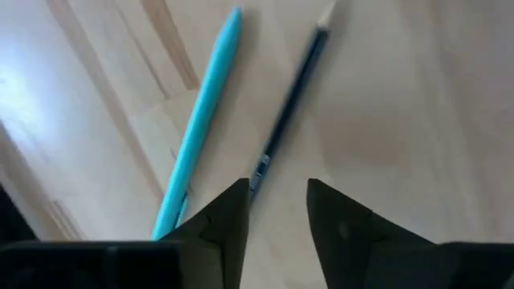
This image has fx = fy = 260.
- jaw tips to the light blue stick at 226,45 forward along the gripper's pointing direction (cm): 2.5
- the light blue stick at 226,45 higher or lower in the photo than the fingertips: higher
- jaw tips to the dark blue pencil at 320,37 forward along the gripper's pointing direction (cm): 2.6
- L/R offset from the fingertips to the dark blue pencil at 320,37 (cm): 1.6 right
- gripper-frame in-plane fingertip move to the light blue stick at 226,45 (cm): 2.4 left / 5.8 up
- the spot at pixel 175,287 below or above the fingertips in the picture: below
